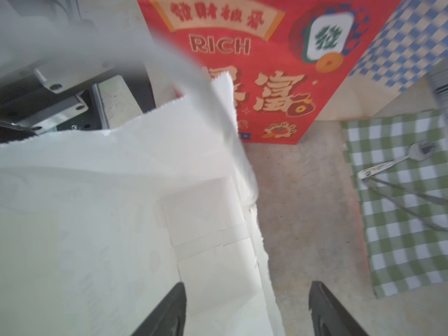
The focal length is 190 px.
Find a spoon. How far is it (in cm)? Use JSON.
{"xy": [422, 148], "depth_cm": 38.3}
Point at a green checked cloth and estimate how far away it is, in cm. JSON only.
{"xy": [415, 256], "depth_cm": 35.8}
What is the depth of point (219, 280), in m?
0.339
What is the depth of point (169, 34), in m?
0.178
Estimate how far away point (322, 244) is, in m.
0.359
